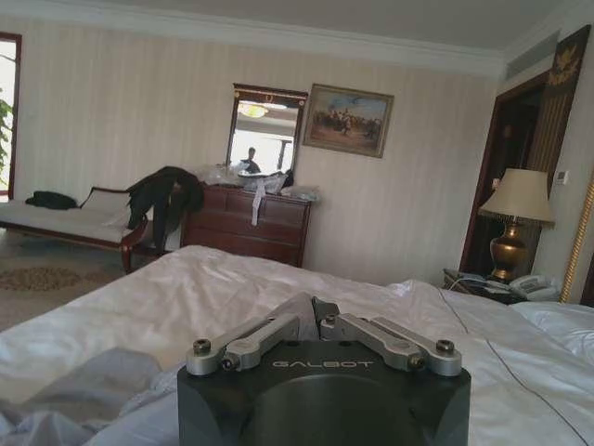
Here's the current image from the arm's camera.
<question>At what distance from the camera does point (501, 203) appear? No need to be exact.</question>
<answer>Approx. 2.27 m.</answer>
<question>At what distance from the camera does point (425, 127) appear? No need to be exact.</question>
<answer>Approx. 3.57 m.</answer>
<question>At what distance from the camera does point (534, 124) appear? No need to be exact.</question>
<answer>Approx. 3.19 m.</answer>
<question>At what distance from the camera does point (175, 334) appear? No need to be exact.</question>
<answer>Approx. 0.92 m.</answer>
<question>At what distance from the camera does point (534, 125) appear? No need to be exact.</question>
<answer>Approx. 3.20 m.</answer>
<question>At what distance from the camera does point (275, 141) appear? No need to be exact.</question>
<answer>Approx. 3.68 m.</answer>
